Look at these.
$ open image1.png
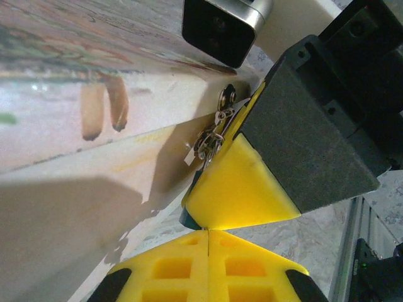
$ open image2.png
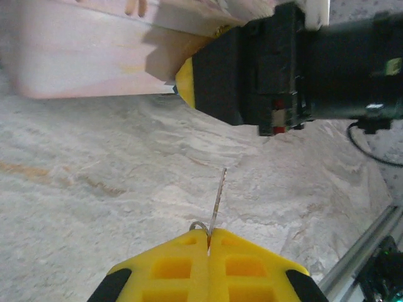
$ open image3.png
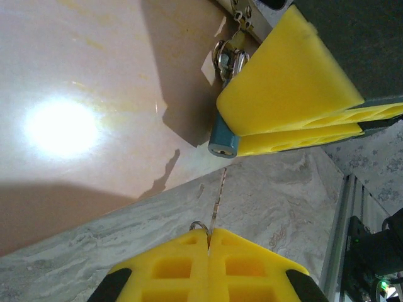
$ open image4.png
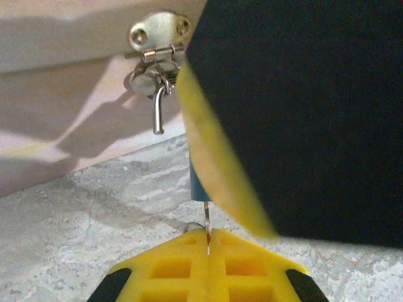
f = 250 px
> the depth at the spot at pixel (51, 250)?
11.0 cm
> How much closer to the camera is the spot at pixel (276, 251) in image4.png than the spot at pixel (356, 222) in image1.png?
42.5 cm
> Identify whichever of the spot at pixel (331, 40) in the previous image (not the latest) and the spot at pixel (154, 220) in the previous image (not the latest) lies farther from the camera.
the spot at pixel (154, 220) in the previous image (not the latest)
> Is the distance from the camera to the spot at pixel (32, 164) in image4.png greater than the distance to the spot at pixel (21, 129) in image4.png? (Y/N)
Y
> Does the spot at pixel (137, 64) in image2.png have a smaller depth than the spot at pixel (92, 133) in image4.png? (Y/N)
N
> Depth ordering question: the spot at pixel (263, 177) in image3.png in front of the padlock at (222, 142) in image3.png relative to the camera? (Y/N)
N
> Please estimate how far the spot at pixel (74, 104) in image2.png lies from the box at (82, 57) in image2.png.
7.2 cm
